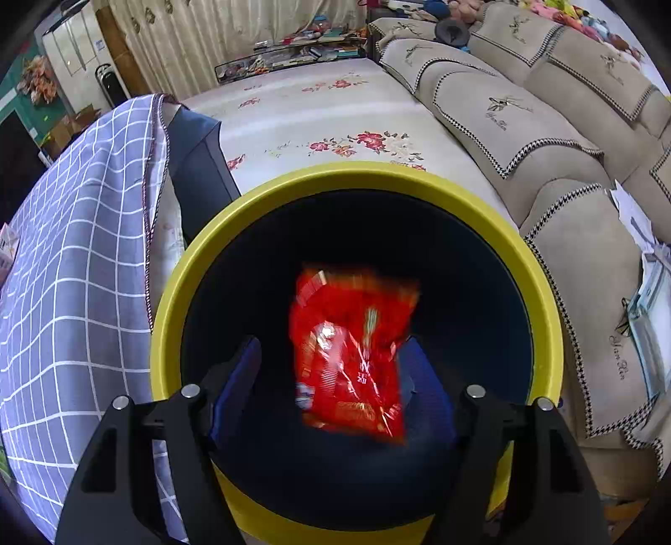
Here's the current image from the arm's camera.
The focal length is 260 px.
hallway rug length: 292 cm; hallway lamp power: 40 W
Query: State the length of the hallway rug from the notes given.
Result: 292 cm
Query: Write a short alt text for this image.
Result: A red packet over a black, yellow-rimmed bin beside a beige sofa.
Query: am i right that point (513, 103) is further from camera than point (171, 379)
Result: Yep
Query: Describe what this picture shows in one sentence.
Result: A gripper's dark jaws reach over a round black container with a yellow rim, with a shiny red packet in the middle, in a living room with a beige sofa and a table covered in a floral cloth.
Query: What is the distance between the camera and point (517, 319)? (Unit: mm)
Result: 127
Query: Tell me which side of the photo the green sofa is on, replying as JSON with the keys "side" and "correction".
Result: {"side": "right", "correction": "The sofa is beige, not green."}
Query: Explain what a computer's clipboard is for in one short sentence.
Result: It temporarily holds copied or cut data so it can be pasted elsewhere.
